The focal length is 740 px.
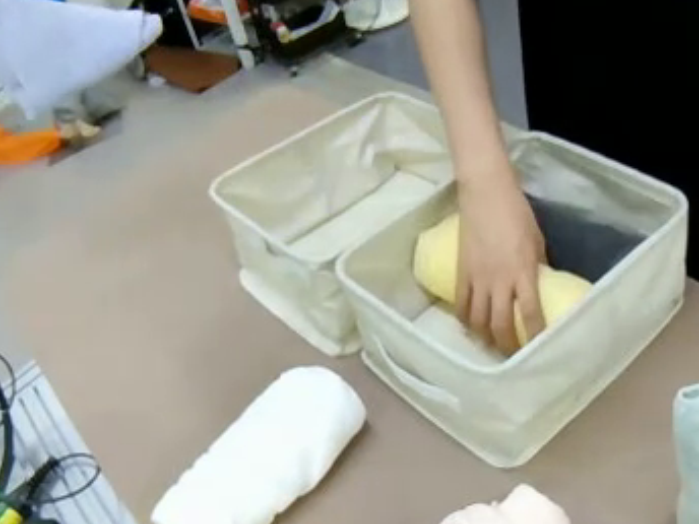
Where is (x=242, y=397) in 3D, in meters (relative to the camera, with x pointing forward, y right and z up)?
(0.772, -0.115, -0.141)

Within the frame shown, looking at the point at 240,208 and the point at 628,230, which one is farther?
the point at 240,208

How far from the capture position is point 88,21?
2.603 ft

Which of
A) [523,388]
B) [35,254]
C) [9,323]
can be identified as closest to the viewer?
[523,388]

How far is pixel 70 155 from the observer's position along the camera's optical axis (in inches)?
129.56

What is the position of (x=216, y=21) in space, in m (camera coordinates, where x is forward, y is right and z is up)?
(3.478, -0.666, 1.184)

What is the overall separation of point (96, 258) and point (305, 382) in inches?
20.23

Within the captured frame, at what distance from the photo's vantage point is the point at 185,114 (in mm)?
3235

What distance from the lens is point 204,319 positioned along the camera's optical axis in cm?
87.6

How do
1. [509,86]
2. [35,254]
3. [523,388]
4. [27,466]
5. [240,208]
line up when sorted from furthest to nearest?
[509,86] > [35,254] > [27,466] > [240,208] > [523,388]

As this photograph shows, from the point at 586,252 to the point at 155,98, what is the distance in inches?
122.51

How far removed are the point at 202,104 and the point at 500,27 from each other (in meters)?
1.401

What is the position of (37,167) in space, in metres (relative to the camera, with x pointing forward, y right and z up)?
(3.308, -1.485, 0.478)

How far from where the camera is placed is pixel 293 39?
10.561ft

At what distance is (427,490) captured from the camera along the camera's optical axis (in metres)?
0.634

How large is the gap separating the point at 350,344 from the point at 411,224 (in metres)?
0.143

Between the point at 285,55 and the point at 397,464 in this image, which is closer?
the point at 397,464

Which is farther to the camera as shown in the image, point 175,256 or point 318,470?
point 175,256

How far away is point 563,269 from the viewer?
29.19 inches

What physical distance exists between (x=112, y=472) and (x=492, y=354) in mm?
418

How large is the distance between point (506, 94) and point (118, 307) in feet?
7.189

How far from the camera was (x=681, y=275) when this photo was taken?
66.6 centimetres

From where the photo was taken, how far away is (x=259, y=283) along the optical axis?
870mm
